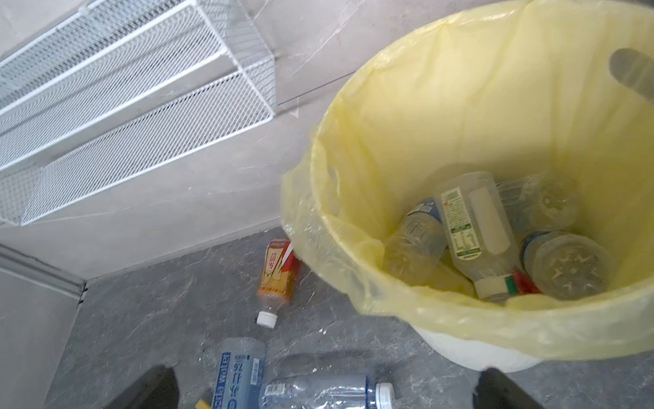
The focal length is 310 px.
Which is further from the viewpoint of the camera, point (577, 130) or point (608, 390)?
point (608, 390)

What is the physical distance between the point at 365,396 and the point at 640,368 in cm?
30.1

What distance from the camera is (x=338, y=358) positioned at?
463 millimetres

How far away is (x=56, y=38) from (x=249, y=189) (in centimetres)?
33.3

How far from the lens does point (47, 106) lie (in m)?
0.370

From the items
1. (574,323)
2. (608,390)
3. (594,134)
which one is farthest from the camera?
(608,390)

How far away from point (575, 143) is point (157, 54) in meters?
0.436

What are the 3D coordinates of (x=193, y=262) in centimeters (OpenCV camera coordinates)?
(-29.3, 12.0, 68.3)

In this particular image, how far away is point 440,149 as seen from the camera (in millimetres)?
399

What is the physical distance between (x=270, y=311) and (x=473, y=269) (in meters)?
0.313

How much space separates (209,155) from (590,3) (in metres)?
0.505

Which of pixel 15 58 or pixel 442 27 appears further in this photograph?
pixel 15 58

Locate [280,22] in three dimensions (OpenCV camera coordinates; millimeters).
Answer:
(-57, -208, 379)

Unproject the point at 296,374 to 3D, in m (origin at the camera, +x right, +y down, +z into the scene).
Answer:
(-0.047, 0.244, 0.475)

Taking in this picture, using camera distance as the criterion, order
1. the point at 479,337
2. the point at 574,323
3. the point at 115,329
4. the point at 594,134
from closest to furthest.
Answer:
the point at 574,323 < the point at 479,337 < the point at 594,134 < the point at 115,329

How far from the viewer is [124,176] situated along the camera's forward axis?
0.389m

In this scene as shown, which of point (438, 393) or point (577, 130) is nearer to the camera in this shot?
point (577, 130)

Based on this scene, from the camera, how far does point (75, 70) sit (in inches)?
10.74

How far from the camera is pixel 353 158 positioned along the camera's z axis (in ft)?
1.050

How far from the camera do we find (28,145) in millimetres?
347

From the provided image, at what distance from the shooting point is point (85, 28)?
0.336 meters

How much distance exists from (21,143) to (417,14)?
0.491 m

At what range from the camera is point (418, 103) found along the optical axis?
1.144 feet
